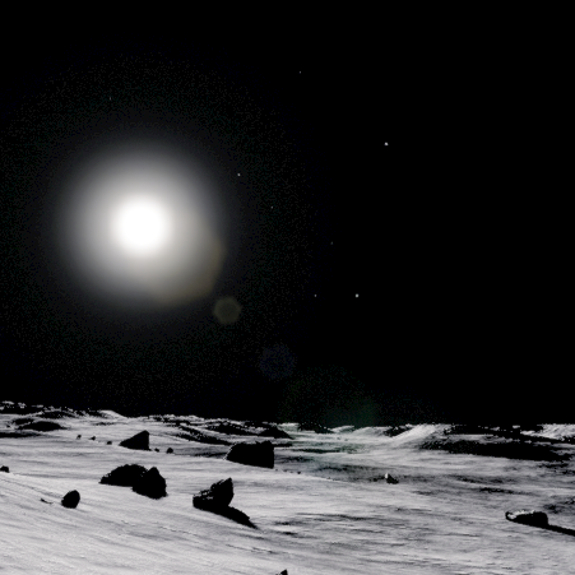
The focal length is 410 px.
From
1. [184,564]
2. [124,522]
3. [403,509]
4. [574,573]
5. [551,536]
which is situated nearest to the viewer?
[184,564]

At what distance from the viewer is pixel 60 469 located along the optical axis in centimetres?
5382

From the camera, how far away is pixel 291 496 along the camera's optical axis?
37.1 meters

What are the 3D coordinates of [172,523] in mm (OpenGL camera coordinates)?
(-5243, -10913, -16906)

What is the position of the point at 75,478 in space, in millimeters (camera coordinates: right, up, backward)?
(-25490, -23438, -44180)

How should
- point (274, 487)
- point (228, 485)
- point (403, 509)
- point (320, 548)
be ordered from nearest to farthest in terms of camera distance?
point (320, 548) → point (228, 485) → point (403, 509) → point (274, 487)

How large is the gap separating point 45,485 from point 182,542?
36.4ft

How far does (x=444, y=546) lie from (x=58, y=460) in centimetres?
7016

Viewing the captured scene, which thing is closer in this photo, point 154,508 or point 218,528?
point 218,528

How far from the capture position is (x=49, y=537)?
8.13 m

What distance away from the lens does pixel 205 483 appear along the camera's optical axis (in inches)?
1784

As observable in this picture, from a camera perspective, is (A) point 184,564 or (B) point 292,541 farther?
(B) point 292,541

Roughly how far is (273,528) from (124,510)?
867cm

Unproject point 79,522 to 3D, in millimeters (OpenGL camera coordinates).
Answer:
(-6667, -7632, -11622)

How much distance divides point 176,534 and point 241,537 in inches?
152

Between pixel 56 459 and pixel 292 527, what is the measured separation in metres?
67.0

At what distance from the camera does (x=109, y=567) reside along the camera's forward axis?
6.80 metres

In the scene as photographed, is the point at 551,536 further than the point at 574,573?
Yes

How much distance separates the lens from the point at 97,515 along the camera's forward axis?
14.2m

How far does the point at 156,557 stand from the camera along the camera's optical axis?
358 inches

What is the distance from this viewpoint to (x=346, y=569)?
1417cm

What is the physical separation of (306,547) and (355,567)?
3.47 meters

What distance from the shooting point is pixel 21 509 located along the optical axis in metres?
10.9
